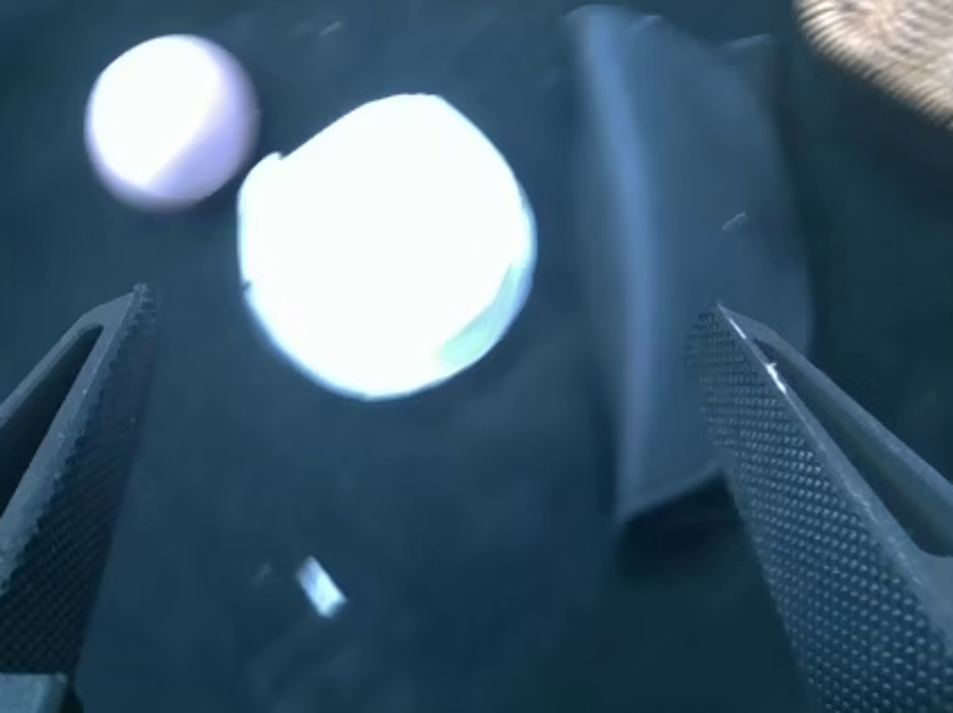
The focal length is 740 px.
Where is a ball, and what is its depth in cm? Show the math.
Pixel: (175, 100)
Edges: (172, 37), (172, 208)
Span in pixels = 208 - 37 = 171 px
Actual span: about 7.2 cm
Distance from the camera = focal length * actual span / span in pixels = 740 * 7.2 / 171 = 31.2 cm
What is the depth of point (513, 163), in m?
0.286
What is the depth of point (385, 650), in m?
0.257
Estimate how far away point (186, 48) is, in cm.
30.8
